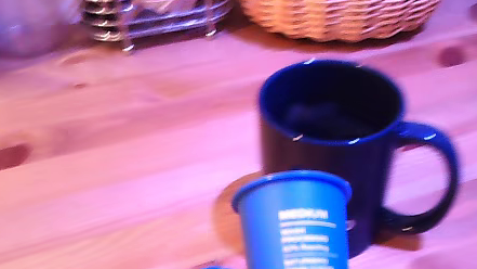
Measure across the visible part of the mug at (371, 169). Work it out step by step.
Real size ~ 13.1 cm
Endpoints: (274, 74), (431, 227)
Size in pixels = sqrt((431 - 274)**2 + (227 - 74)**2) = 219 px
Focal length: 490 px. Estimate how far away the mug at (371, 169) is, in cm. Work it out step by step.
Depth = focal length * real size / size in pixels = 490 * 13.1 / 219 = 29.3 cm
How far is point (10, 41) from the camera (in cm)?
49.6
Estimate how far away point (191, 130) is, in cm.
40.0
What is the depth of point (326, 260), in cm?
11.8
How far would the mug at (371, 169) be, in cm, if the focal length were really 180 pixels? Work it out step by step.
Depth = focal length * real size / size in pixels = 180 * 13.1 / 219 = 10.8 cm
